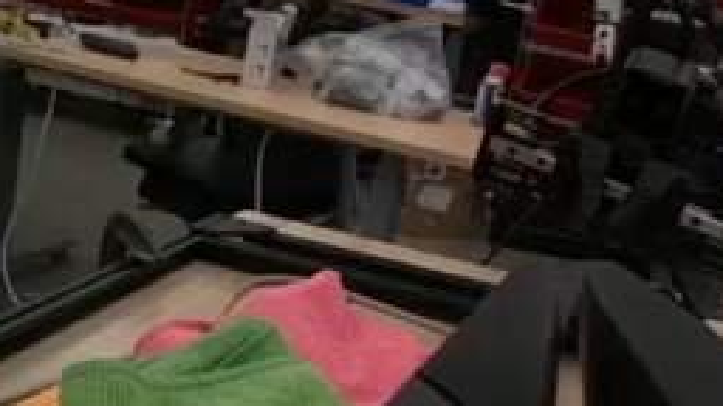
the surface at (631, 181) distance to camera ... 0.541m
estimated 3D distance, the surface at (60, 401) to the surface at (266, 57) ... 2.226m
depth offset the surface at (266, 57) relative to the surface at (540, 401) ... 2.421m
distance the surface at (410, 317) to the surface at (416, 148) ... 1.296m
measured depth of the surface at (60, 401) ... 0.318m
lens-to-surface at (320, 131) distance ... 2.154m
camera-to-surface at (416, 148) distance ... 2.076m
